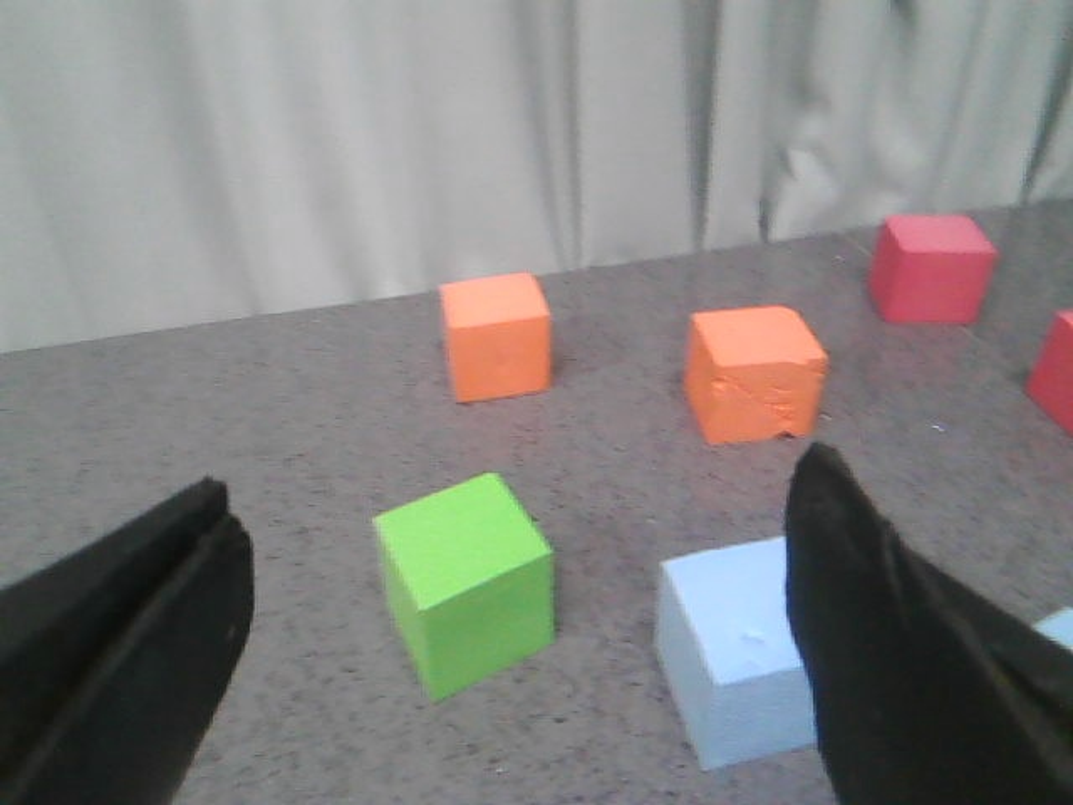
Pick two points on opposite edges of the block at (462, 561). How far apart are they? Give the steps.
True size ≈ 8.3 cm
Endpoints: (433, 495), (507, 665)
Size in pixels = sqrt((507 - 433)^2 + (665 - 495)^2) = 185 px
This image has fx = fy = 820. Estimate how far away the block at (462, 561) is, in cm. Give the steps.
Distance = focal length * true size / size in pixels = 820 * 8.3 / 185 = 36.8 cm
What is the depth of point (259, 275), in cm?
63.4
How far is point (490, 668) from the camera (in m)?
0.369
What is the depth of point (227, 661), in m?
0.092
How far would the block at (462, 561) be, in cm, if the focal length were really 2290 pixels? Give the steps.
Distance = focal length * true size / size in pixels = 2290 * 8.3 / 185 = 102.7 cm
